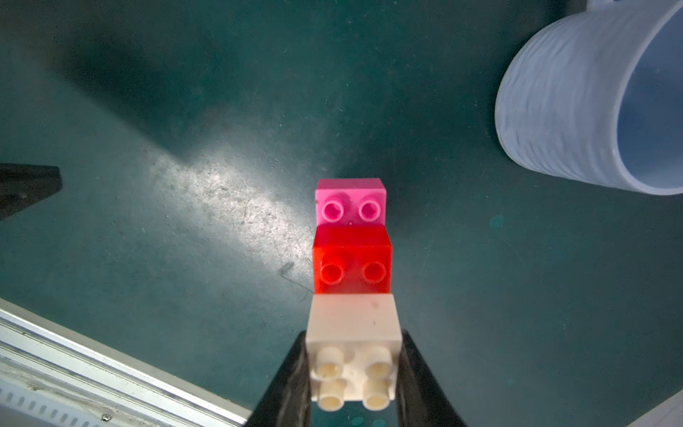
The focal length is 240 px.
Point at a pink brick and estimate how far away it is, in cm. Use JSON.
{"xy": [349, 200], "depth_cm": 11.1}
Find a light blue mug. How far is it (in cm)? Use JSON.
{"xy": [589, 103], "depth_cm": 11.6}
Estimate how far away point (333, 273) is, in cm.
10.0
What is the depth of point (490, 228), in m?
0.226
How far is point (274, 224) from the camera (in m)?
0.216
